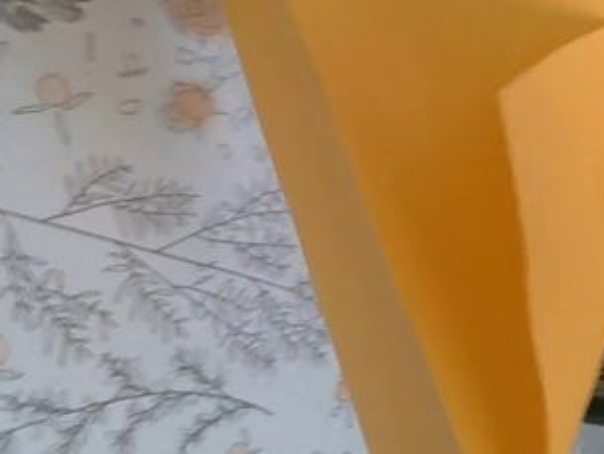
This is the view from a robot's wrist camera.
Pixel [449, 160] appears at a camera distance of 12.9 centimeters.
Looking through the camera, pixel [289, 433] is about 30.6 centimeters away.
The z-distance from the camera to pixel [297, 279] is 30.8 centimeters.
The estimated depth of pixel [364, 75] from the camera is 12.8 centimeters.
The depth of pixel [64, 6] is 23.7 centimeters.
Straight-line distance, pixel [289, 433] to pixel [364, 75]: 20.8 centimeters.
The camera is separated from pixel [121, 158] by 25.2 centimeters.
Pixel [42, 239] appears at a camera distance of 23.5 centimeters.
